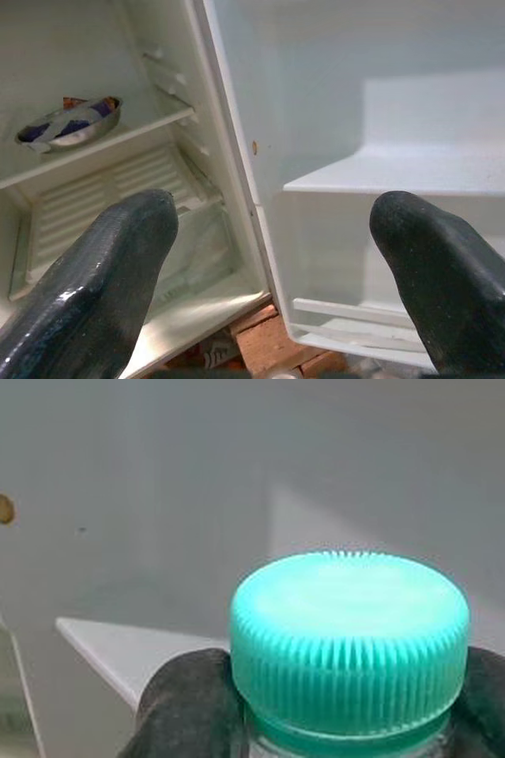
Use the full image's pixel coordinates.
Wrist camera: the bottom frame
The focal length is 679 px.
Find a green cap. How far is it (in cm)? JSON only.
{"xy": [346, 650], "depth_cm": 7.2}
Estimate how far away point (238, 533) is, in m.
0.302
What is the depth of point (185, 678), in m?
0.082
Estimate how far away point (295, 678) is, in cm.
7.4
